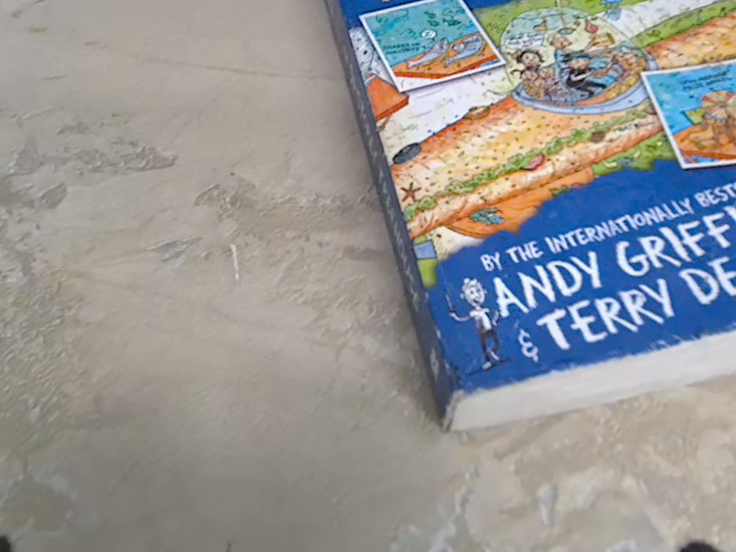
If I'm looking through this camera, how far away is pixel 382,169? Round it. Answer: 21 centimetres.
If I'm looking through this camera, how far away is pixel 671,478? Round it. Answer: 18 centimetres.
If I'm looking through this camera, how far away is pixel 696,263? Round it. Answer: 18 centimetres.
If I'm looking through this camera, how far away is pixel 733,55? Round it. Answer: 21 centimetres.
